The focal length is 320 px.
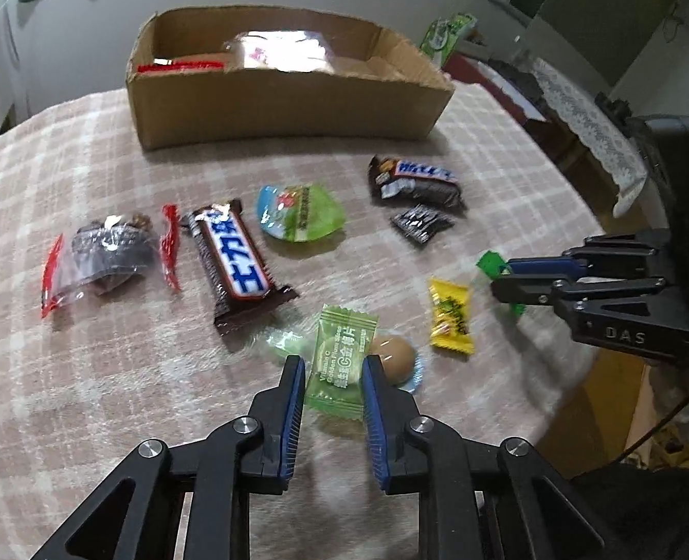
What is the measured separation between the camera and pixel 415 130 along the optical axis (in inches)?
10.20

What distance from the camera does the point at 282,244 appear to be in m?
0.18

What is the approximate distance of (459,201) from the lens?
23.0cm

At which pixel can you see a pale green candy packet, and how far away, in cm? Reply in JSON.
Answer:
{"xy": [340, 362], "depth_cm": 12.7}

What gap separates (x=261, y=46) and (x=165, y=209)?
18.3 centimetres

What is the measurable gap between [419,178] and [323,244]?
0.09 metres

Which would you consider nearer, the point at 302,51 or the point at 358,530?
the point at 358,530

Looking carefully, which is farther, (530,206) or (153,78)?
(530,206)

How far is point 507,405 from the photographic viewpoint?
0.17 meters

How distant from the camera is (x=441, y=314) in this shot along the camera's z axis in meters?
0.18

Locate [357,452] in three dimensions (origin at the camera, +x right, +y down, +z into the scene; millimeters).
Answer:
(7, 83, 136)

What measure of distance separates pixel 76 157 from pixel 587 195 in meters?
1.76

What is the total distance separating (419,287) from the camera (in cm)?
19.3

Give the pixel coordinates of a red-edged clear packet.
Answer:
[105,255]

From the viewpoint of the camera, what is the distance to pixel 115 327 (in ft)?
0.42

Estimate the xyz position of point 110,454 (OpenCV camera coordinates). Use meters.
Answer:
(-0.106, 0.080, 0.098)

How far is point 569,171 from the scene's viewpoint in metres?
1.20

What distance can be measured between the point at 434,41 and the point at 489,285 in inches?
35.20

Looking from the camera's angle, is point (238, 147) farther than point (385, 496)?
Yes
